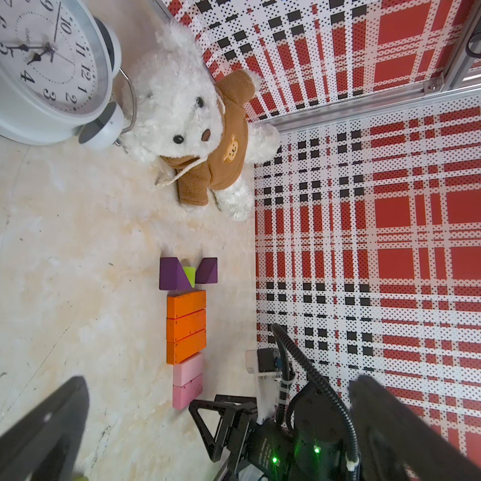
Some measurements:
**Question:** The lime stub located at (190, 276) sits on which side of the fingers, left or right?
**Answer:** left

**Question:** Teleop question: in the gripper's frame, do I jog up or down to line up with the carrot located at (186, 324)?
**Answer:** down

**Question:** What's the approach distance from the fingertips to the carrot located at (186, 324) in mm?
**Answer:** approx. 237mm

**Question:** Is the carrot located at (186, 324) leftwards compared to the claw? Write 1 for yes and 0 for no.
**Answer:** 1

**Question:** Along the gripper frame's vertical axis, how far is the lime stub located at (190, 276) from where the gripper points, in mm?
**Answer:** 145mm down

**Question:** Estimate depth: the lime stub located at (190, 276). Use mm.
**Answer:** approx. 410mm

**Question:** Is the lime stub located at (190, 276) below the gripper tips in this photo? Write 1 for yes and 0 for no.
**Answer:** 0

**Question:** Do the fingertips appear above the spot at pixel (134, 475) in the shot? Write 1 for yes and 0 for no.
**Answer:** 1

